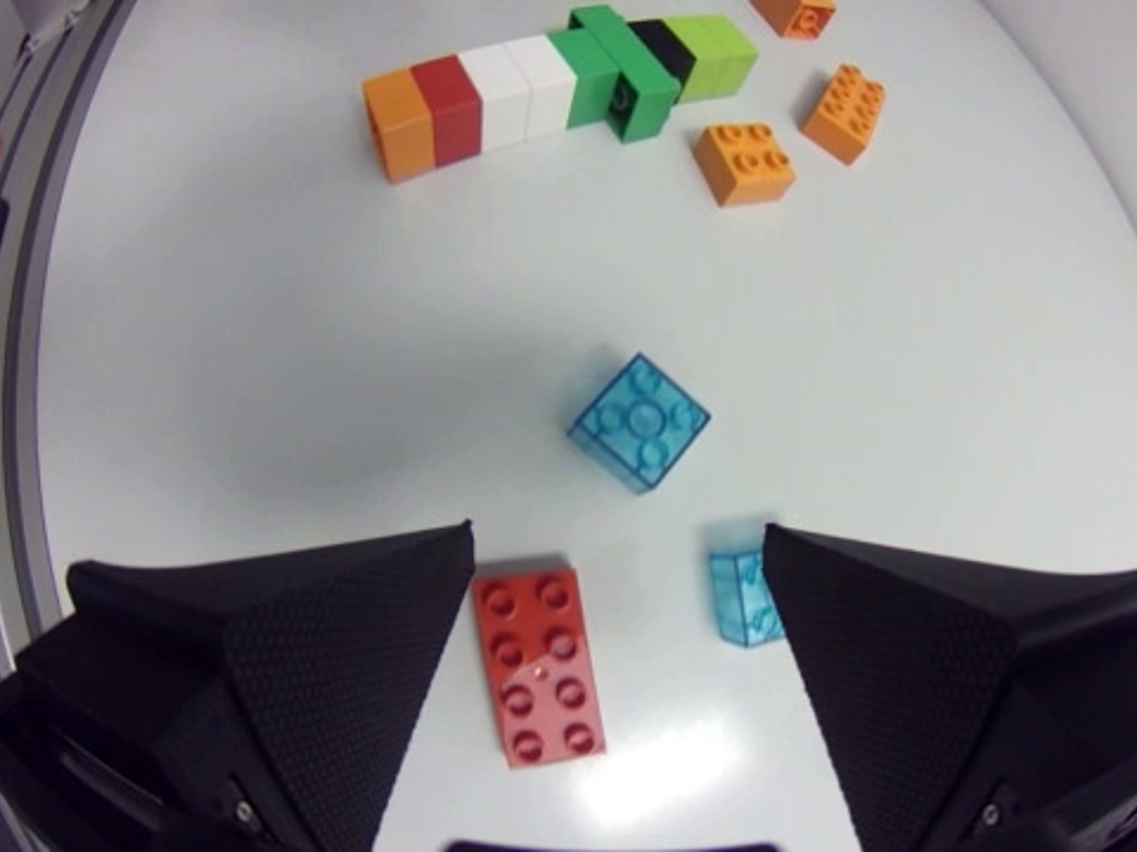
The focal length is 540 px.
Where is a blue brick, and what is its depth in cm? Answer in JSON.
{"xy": [643, 417], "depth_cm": 16.2}
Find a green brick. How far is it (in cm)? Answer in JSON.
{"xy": [591, 62], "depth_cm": 18.2}
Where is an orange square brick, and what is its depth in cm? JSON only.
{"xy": [737, 155], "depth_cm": 20.0}
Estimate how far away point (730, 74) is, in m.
0.218
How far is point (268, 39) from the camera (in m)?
0.187
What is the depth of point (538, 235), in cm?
19.1
